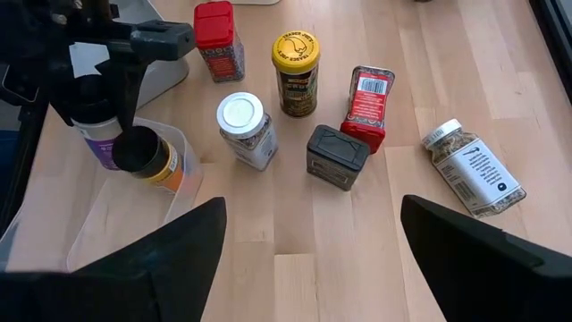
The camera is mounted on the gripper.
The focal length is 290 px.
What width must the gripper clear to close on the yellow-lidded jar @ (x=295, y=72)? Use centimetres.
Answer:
4cm
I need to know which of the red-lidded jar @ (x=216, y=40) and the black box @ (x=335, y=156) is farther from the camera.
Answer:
the red-lidded jar
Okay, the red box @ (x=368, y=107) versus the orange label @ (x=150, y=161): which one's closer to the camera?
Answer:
the orange label
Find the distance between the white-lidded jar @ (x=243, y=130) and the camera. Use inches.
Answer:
11in
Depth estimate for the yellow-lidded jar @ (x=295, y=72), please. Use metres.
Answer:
0.29m
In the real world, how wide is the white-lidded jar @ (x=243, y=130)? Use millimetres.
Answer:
51mm
